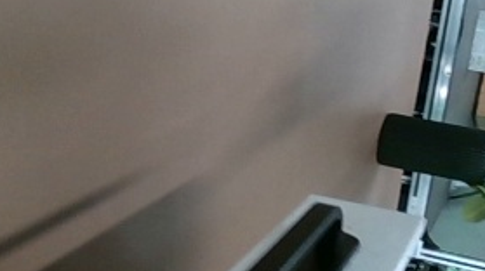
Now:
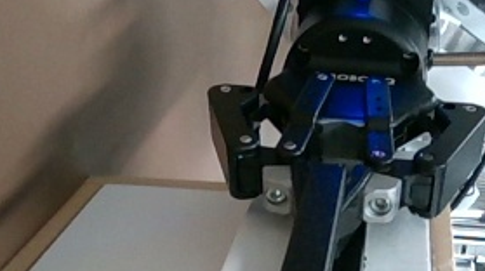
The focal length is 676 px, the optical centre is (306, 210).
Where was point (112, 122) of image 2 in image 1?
[195, 254]
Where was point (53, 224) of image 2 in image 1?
out of view
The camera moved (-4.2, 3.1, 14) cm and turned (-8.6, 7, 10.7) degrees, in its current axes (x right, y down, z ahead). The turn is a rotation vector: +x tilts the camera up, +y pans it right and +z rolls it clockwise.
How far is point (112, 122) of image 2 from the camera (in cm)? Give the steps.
Match in image 1: (195, 254)
Lens distortion: small
Without the rotation = (195, 254) rotated by (8.6, -7, -10.7) degrees = (109, 181)
Parallax in y = 181 - 122 = 59 px
Pixels from centre = 181 - 210 = -29 px
Depth = (focal length × move down - pixels from centre × move ahead) / parallax = (676 × 3.1 - (-29) × 14) / 59 = (2095.6 - (-406)) / 59 = 2501.6 / 59 = 42.4 cm
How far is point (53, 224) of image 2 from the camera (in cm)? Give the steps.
Match in image 1: out of view, so can't triangulate
Depth by eye ≈ 35.8 cm
